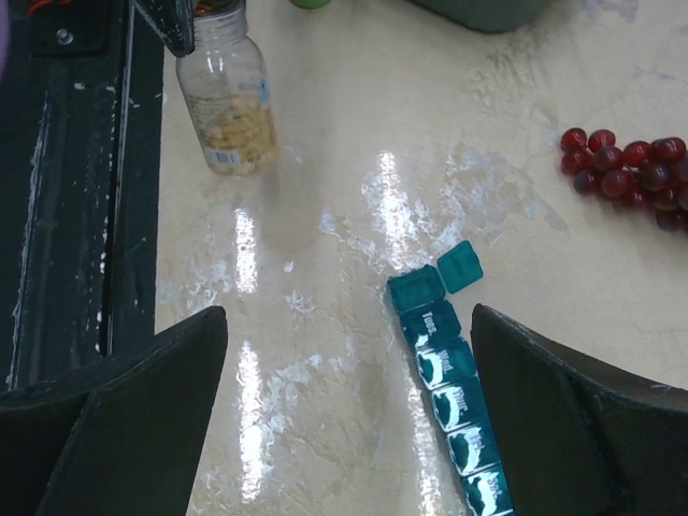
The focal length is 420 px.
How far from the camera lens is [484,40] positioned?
1.319ft

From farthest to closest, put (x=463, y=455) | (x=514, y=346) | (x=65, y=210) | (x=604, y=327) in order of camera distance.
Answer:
1. (x=65, y=210)
2. (x=604, y=327)
3. (x=463, y=455)
4. (x=514, y=346)

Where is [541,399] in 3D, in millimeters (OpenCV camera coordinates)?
(42, 30, 94)

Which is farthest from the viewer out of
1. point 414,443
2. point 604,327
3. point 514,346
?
point 604,327

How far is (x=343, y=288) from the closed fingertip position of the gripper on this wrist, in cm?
18.5

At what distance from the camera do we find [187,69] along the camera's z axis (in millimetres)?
221

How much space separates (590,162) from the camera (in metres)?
0.341

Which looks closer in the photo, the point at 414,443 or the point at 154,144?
the point at 414,443

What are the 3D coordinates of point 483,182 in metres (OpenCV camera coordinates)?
(0.111, -0.070, 0.359)

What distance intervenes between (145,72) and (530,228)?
37.7 cm

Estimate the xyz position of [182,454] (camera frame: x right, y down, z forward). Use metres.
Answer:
(-0.045, 0.050, 0.110)

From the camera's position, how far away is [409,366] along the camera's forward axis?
317 mm

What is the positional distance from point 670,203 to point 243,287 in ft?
1.077

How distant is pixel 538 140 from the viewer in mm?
371

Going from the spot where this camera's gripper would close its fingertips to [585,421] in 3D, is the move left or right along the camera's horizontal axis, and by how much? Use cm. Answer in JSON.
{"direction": "right", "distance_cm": 4.4}

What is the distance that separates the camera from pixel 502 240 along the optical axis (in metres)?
0.344

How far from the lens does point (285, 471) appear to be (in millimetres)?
297

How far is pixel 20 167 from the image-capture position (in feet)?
1.180

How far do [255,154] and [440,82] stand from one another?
213 millimetres

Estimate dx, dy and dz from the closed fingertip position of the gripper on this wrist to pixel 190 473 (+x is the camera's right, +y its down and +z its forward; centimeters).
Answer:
(-4.3, 4.0, -3.4)

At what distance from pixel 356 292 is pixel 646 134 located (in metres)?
0.295

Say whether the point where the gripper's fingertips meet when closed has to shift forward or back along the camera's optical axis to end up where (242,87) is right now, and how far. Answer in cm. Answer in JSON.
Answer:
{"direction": "forward", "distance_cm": 8.4}

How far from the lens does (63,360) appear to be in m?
0.316

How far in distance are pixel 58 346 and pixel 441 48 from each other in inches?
16.39

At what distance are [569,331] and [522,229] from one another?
0.288 feet

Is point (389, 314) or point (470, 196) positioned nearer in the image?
point (389, 314)
